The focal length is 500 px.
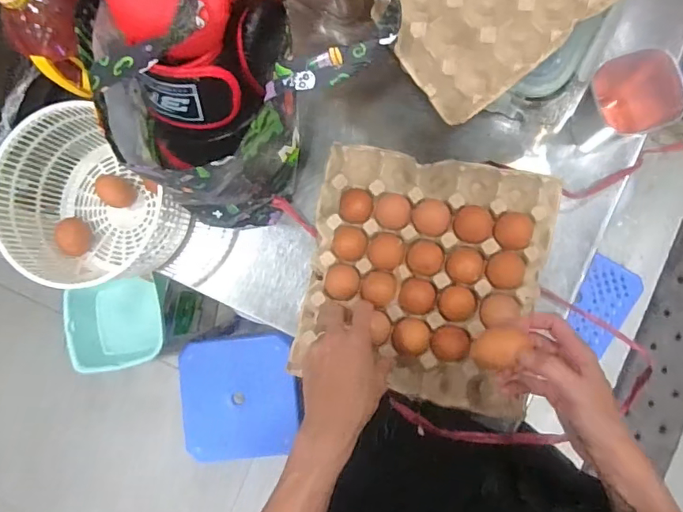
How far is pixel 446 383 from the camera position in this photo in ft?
2.046

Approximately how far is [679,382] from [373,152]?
47.11 inches

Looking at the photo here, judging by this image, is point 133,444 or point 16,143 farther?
point 133,444

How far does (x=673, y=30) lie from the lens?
2.267ft

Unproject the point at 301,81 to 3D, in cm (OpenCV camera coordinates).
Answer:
(-3.3, -14.5, 42.2)

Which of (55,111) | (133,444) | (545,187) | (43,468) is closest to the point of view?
(545,187)

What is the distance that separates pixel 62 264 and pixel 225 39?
0.439 metres

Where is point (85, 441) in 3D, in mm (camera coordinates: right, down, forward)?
(-817, 593, 1640)

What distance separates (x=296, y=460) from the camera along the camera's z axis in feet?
1.548

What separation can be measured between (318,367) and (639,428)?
1211 millimetres

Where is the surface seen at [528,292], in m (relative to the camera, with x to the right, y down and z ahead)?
(0.219, 0.043, 0.583)

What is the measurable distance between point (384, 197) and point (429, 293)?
129 millimetres

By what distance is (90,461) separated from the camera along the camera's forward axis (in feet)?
5.396

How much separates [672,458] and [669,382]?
199 millimetres

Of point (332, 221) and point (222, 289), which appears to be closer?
point (332, 221)

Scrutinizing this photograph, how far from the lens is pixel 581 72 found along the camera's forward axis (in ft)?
1.798

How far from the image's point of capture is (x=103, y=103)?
1.531ft

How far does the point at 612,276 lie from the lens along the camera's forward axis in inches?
44.55

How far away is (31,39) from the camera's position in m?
0.565

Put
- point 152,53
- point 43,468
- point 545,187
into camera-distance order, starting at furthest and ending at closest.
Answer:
point 43,468
point 545,187
point 152,53

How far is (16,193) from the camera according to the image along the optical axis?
67.1 centimetres

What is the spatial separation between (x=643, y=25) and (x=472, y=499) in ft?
2.207

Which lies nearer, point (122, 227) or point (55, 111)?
point (55, 111)
